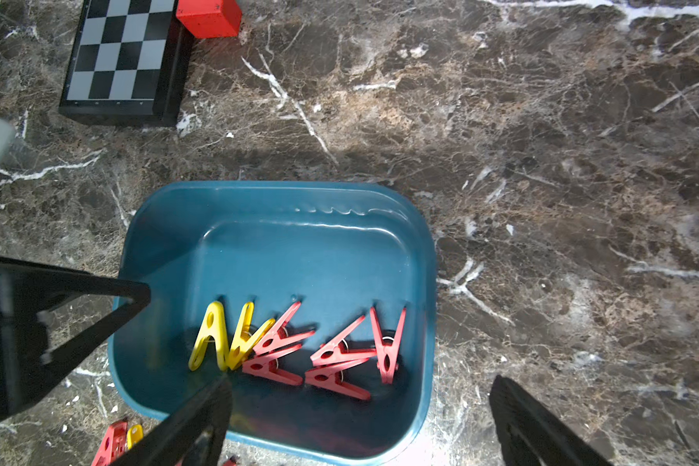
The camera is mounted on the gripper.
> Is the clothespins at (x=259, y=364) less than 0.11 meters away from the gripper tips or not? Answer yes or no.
No
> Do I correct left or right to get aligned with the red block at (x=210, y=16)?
Left
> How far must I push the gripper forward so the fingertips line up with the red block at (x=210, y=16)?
Approx. 0.284 meters
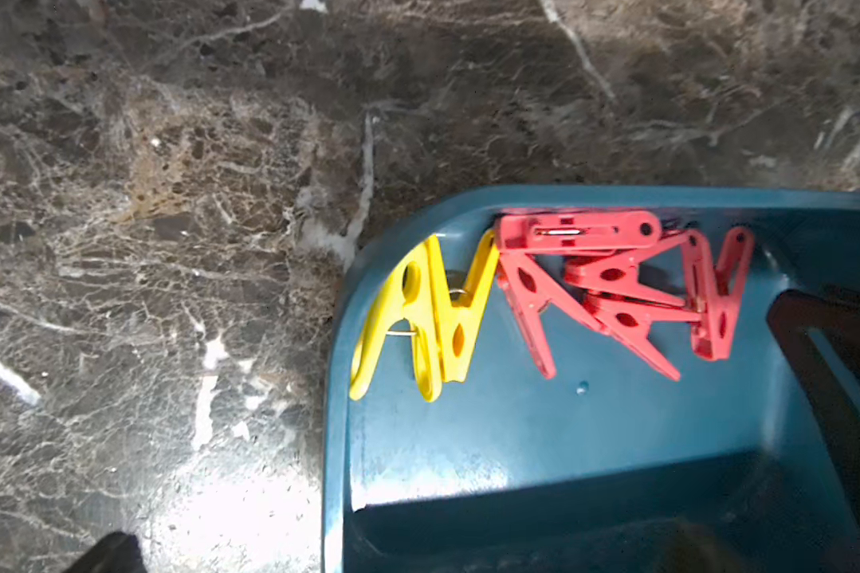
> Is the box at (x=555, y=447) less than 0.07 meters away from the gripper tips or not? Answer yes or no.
No
